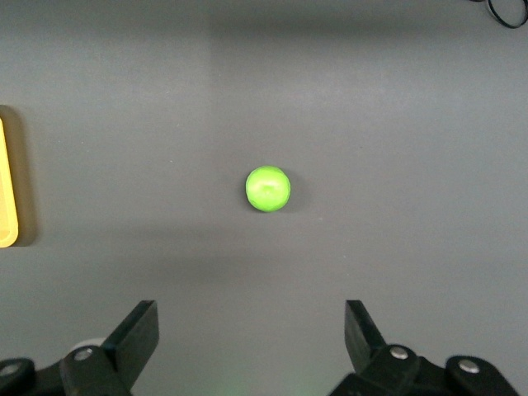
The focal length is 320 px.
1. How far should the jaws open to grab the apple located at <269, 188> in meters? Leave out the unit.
0.075
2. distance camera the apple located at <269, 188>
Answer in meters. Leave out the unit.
0.517
